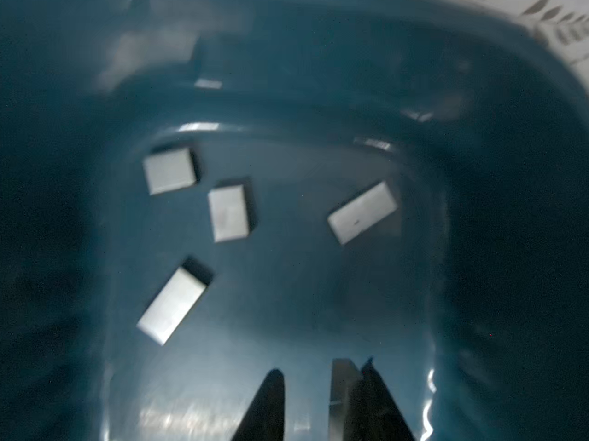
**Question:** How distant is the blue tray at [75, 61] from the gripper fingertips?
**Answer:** About 10.3 cm straight-line.

